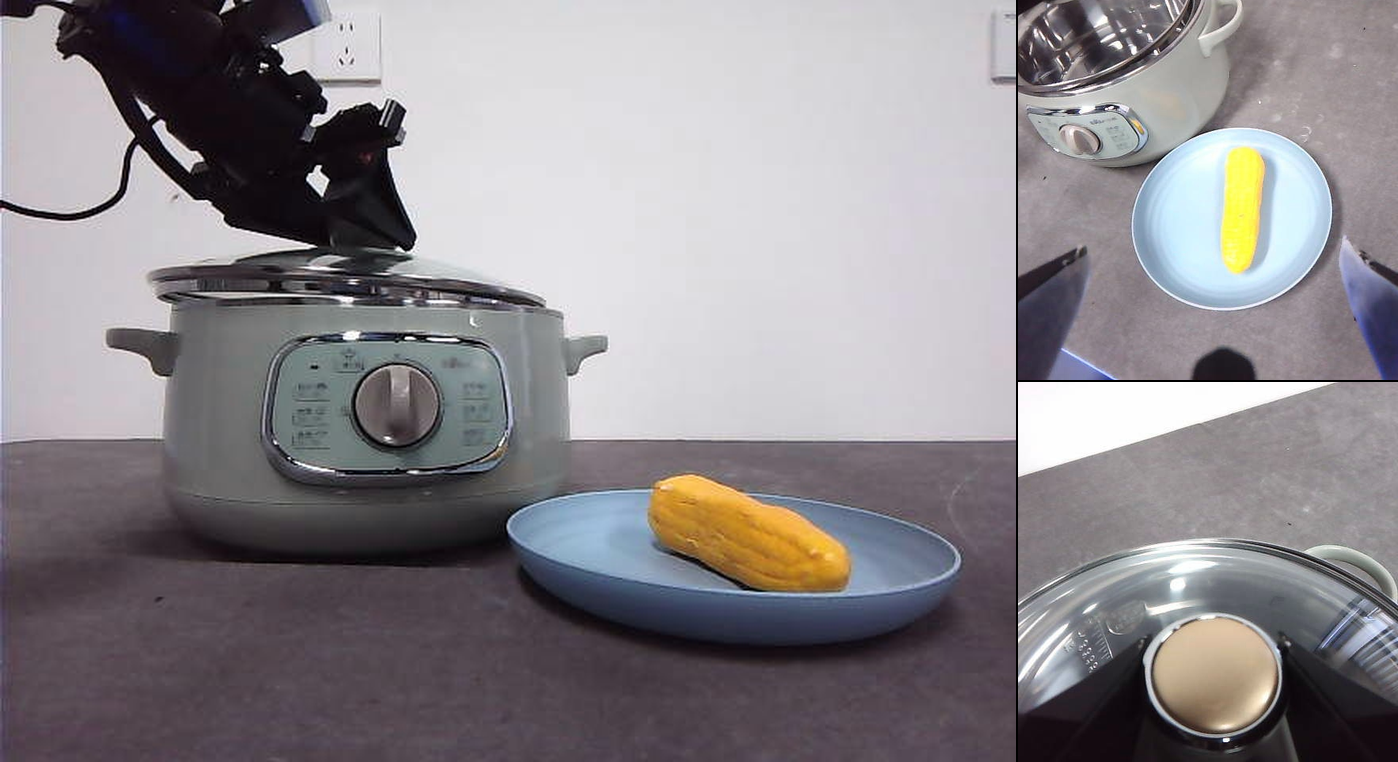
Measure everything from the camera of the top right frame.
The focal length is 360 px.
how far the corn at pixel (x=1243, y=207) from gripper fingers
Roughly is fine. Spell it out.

Twenty-one centimetres

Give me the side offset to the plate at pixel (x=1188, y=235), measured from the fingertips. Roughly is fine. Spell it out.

Left by three centimetres

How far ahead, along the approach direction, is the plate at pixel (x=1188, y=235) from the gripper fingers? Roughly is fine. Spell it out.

Twenty-one centimetres

